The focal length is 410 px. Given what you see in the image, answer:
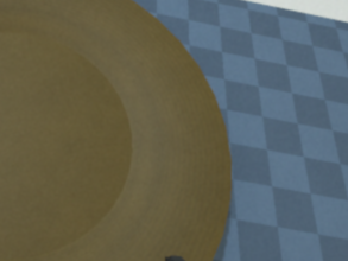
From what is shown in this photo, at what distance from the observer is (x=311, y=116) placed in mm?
268

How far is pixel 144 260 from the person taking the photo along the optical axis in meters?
0.177

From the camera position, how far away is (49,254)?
0.554ft

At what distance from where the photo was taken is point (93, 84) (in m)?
0.217

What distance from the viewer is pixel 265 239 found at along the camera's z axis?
0.218 m

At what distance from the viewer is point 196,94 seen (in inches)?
8.89
